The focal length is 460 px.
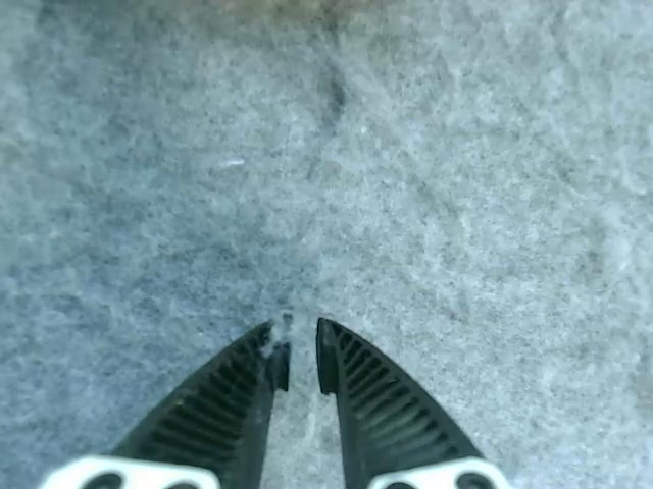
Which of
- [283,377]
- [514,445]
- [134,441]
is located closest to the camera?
[134,441]

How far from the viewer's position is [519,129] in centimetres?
14.5

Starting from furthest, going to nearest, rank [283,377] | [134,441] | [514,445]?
[514,445]
[283,377]
[134,441]

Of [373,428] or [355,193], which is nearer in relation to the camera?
[373,428]

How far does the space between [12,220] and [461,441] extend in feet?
0.41

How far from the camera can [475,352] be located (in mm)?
136

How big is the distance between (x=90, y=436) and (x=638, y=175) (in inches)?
7.03

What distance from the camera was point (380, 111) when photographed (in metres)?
0.14

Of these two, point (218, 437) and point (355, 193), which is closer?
point (218, 437)

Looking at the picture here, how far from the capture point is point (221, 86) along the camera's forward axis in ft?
0.44

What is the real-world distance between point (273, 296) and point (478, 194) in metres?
0.07

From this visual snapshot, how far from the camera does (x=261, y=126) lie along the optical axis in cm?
13.5

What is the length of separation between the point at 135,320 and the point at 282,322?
0.04 metres

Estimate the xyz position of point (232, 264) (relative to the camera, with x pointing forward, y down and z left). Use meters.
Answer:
(0.130, 0.006, 0.030)

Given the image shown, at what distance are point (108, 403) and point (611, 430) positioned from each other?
144 mm

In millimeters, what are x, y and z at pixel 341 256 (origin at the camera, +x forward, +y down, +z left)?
(134, 3, -1)

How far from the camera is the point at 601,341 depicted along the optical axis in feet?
0.46

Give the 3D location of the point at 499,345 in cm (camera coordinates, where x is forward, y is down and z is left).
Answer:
(13.7, 3.0, -4.8)

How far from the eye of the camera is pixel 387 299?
134 mm

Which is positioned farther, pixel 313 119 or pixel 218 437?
pixel 313 119

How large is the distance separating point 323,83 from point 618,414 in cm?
13.4

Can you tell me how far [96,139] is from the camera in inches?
5.07

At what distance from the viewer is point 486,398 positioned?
135 millimetres
